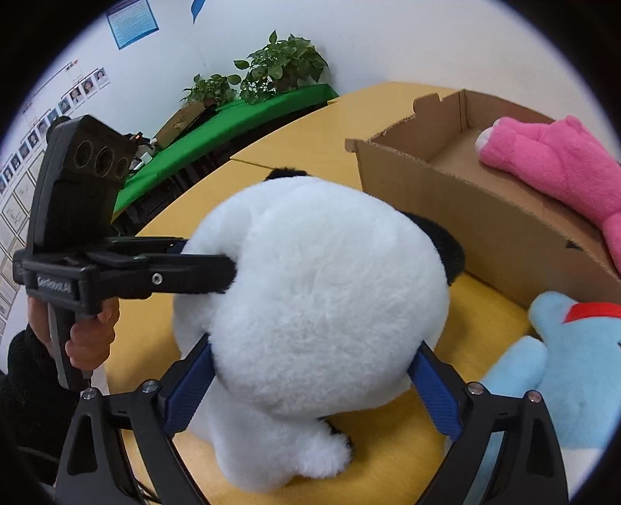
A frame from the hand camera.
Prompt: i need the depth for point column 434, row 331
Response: 10.3 cm

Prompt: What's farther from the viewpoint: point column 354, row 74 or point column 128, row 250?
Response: point column 354, row 74

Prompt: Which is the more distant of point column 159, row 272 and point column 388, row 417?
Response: point column 388, row 417

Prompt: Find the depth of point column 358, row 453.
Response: 11.7 cm

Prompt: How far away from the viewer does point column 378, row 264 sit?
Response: 9.3 cm

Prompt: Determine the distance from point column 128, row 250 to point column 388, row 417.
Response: 21.4 cm

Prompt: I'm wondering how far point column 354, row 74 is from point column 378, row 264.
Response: 116.9 cm

